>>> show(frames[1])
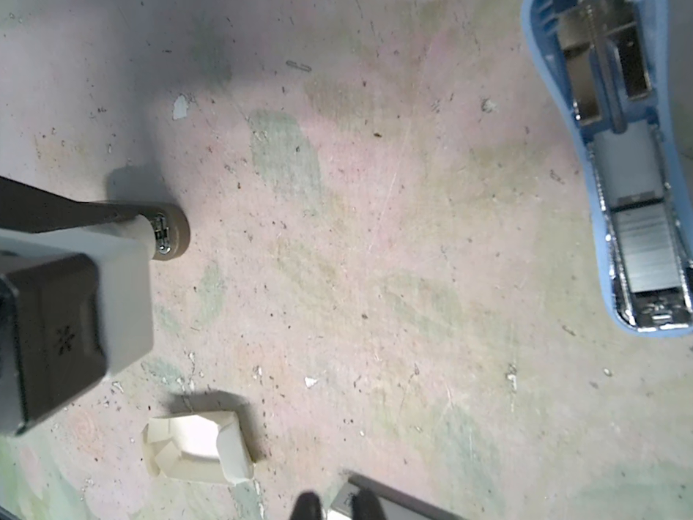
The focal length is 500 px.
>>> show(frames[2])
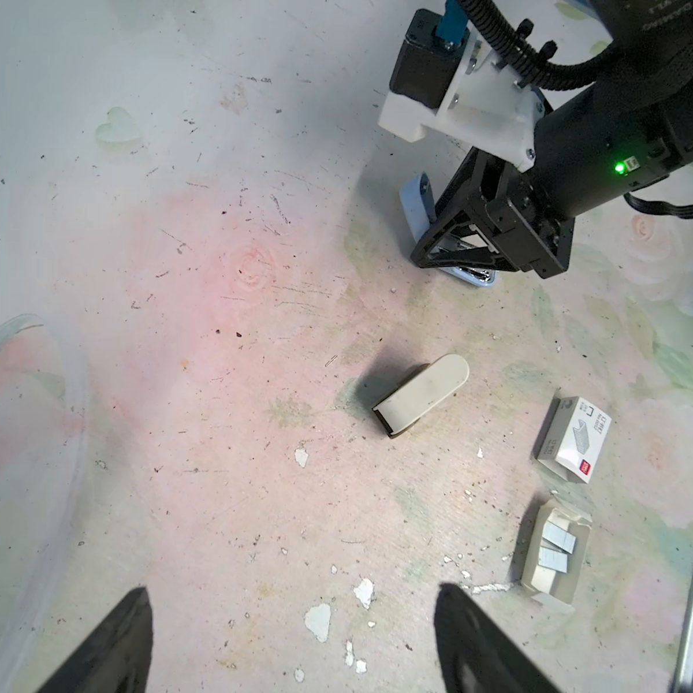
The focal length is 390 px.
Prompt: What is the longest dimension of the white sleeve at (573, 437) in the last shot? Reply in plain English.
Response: 5.9 cm end to end.

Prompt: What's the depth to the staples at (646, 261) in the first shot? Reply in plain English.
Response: Looks like 14.1 cm.

